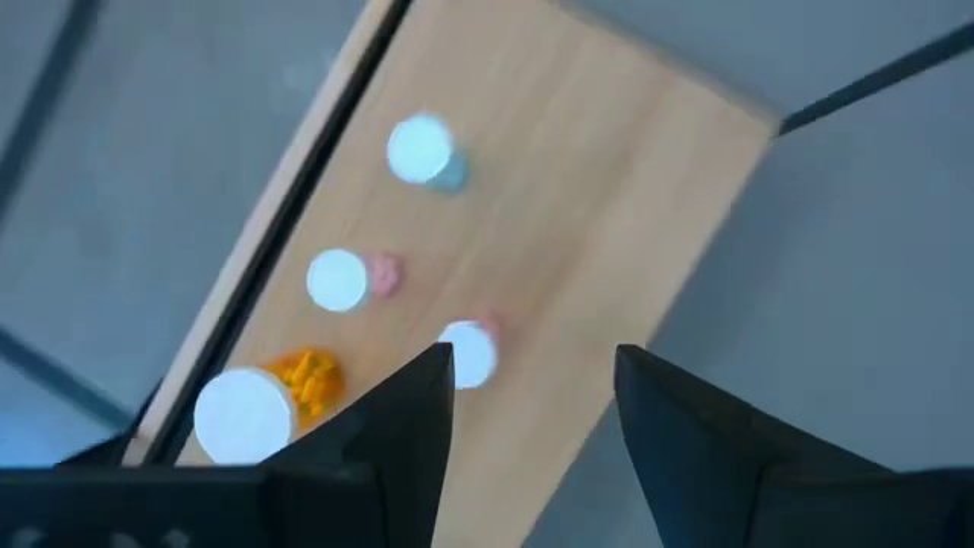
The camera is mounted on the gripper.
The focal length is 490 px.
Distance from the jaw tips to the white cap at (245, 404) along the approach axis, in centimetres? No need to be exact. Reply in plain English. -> I'd say 8 cm.
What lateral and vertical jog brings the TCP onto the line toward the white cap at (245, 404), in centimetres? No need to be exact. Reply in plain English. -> Needs 12 cm to the left and 7 cm down to point at the white cap at (245, 404).
